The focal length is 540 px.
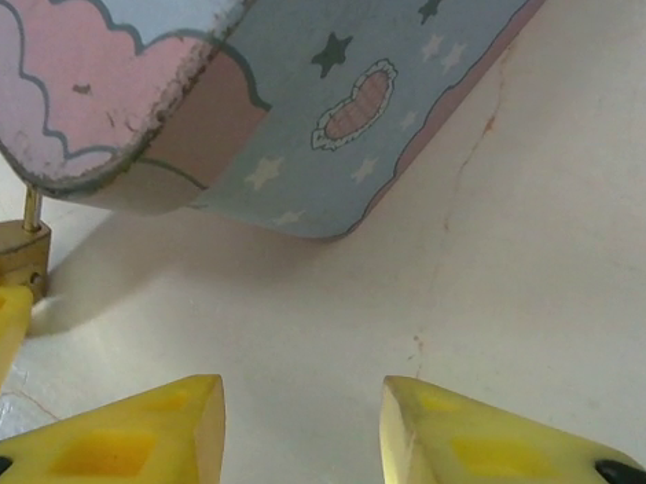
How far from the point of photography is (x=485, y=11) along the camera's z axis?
95 millimetres

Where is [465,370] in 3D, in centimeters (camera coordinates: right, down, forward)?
(2.8, 2.6, 11.1)

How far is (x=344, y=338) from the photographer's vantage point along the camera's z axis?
0.401 ft

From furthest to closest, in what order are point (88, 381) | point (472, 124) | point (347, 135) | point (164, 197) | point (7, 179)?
point (7, 179)
point (88, 381)
point (472, 124)
point (347, 135)
point (164, 197)

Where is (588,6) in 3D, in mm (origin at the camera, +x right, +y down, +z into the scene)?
(54, -48, 108)

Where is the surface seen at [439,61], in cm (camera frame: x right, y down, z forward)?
(2.1, -3.2, 9.5)

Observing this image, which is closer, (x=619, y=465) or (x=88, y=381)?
(x=619, y=465)

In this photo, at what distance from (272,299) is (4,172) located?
0.368 ft

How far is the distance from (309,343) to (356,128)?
0.183 ft

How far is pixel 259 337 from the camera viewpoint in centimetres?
13.1

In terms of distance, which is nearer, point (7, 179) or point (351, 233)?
point (351, 233)

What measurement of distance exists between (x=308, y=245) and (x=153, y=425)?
63mm

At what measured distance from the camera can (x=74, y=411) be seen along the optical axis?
15.2 centimetres

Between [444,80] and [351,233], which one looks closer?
[444,80]

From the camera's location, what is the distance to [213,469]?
0.291ft

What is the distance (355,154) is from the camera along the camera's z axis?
0.315 ft

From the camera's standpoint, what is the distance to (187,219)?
143 millimetres

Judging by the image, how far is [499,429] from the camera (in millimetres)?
75

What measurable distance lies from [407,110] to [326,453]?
0.247 feet

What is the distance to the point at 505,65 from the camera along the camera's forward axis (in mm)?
114

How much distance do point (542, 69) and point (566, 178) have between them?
23 mm

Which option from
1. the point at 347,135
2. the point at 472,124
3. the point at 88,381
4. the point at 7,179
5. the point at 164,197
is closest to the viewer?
the point at 164,197

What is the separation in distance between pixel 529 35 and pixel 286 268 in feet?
0.243
